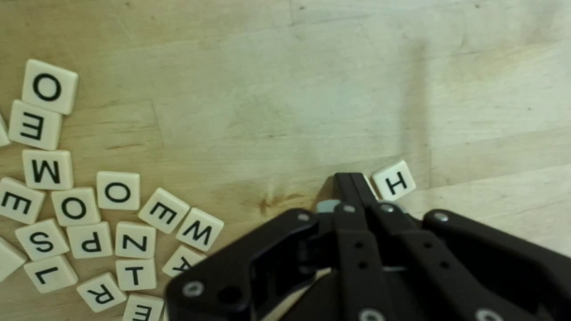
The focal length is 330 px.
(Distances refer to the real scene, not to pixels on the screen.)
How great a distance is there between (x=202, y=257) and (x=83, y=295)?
0.213ft

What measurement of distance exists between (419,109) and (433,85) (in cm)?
1.3

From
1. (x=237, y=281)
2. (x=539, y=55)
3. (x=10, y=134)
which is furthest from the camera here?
(x=539, y=55)

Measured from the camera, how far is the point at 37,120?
0.467ft

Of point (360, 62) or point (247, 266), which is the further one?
point (360, 62)

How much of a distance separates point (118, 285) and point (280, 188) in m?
0.10

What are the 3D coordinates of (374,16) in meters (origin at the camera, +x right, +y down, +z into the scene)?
(0.040, -0.067, 0.150)

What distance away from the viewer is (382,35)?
15.3cm

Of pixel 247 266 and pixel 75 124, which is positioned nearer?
pixel 247 266

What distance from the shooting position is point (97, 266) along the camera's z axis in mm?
172

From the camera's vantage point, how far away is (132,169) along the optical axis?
0.520 feet

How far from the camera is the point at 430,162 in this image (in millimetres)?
178

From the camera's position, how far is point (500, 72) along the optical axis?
166mm

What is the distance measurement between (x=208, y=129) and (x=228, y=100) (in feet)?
0.06

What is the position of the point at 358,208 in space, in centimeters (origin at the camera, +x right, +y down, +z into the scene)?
(2.8, 1.8, 12.9)

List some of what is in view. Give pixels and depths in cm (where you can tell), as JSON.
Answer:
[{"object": "half-hidden tile", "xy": [371, 187]}, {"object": "tabletop", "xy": [276, 133], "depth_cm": 16.2}]

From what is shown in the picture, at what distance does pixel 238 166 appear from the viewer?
16.5 cm

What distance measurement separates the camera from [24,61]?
0.14 m
